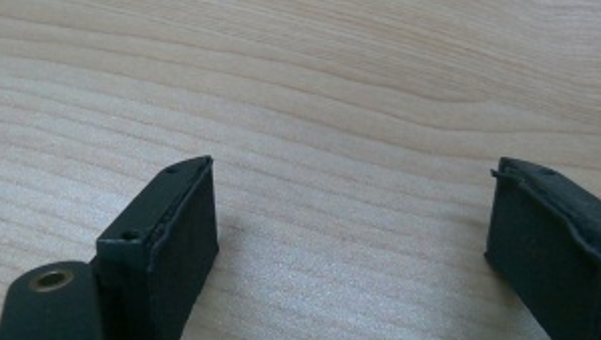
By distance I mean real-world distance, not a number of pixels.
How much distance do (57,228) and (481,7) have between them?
144 millimetres

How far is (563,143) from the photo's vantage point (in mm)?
118

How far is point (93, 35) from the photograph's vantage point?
142 mm

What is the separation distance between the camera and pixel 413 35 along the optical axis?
138 millimetres

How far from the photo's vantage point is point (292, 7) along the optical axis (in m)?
0.146

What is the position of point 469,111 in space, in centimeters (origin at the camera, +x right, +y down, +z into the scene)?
(4.9, -1.7, 12.4)

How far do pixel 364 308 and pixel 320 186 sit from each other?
0.106 feet

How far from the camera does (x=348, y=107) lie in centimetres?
12.6

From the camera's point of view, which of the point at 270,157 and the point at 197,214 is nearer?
the point at 197,214

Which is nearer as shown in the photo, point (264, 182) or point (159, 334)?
point (159, 334)

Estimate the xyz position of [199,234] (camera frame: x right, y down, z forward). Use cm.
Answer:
(-1.9, 1.2, 8.3)

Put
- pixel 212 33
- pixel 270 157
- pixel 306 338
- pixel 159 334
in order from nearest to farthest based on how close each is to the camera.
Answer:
pixel 159 334, pixel 306 338, pixel 270 157, pixel 212 33

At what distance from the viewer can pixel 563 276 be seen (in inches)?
2.67

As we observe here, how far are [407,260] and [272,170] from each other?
0.042 meters

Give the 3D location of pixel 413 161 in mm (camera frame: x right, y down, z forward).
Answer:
(30, -2, 117)

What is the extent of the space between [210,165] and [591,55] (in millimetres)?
122

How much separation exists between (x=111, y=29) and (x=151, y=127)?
0.142 ft

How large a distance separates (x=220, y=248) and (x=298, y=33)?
0.073 metres

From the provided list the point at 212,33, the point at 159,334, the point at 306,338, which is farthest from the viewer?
the point at 212,33

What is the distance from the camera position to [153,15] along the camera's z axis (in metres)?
0.146

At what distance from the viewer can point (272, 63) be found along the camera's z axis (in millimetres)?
135

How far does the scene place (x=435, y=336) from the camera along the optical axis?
97 millimetres

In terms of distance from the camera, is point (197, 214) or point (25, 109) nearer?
point (197, 214)
